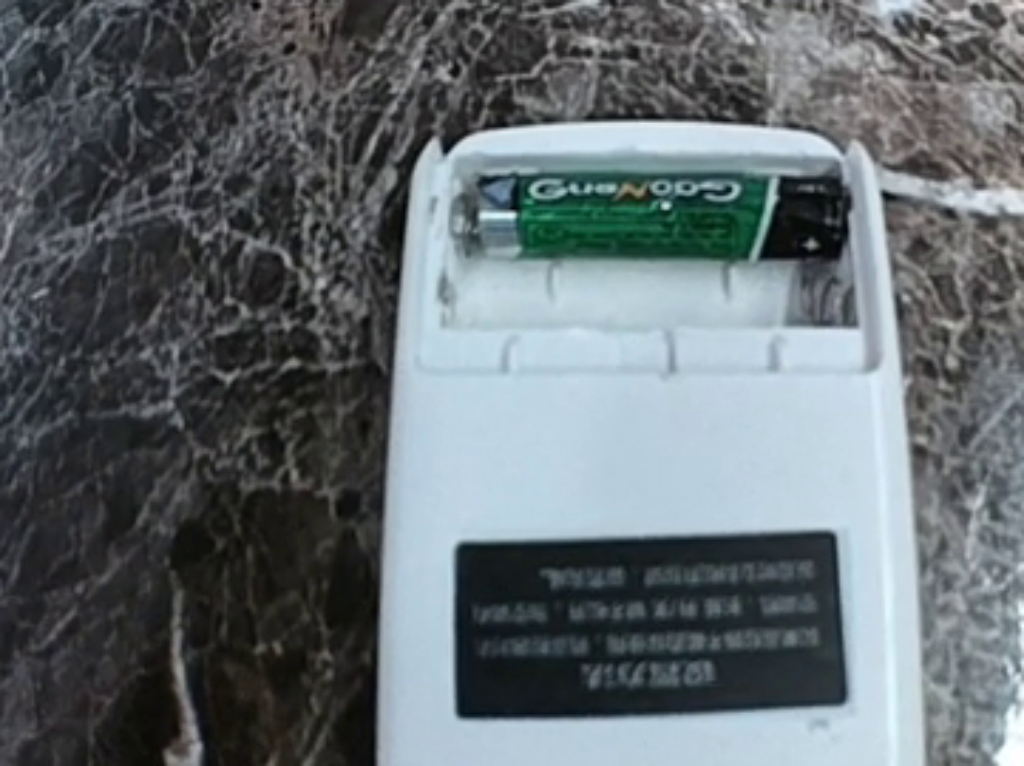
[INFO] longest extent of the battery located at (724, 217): 1.7 inches
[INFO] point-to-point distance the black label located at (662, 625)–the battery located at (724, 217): 1.9 inches
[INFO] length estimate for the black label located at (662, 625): 1.4 inches
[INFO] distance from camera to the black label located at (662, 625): 3.5 inches
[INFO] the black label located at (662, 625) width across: 0.6 inches
